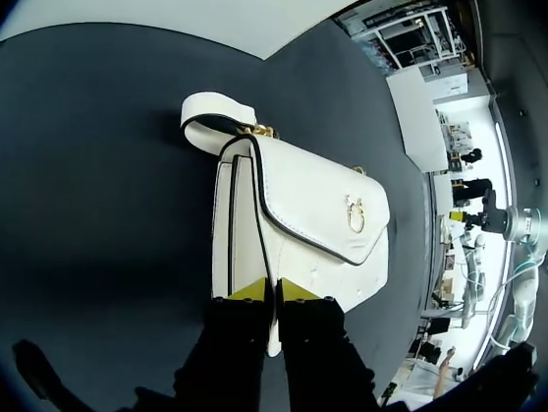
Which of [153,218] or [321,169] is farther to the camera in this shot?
[321,169]

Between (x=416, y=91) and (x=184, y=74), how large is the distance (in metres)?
0.739

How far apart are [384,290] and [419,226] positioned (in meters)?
0.446

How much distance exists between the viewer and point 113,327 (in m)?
0.092

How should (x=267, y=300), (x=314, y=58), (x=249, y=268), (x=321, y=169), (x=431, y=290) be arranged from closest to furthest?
(x=267, y=300), (x=249, y=268), (x=321, y=169), (x=314, y=58), (x=431, y=290)

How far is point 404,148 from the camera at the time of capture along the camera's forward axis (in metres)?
0.578

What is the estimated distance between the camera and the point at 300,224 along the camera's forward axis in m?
0.124

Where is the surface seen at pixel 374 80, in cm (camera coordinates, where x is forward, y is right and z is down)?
(48.9, 30.3, -37.9)

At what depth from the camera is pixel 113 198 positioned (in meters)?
0.107

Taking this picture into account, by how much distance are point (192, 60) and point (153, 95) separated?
0.055 m

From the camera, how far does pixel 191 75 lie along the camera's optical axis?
14.6 centimetres

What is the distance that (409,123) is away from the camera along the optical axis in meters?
0.553

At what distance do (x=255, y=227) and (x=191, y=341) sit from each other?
0.357 ft

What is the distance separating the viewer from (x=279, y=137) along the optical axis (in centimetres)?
20.7

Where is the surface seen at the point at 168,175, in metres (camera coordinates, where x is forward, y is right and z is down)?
(0.134, -0.075, -0.022)

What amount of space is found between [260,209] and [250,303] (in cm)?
5.0

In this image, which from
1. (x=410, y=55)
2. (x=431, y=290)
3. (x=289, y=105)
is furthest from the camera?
(x=410, y=55)

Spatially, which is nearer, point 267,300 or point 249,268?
point 267,300

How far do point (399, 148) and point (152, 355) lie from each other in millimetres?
695

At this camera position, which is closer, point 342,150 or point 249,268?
point 249,268

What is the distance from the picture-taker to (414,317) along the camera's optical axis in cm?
65.8

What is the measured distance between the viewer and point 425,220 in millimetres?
776

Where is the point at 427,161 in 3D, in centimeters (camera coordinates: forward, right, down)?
(58.1, 54.8, -15.8)
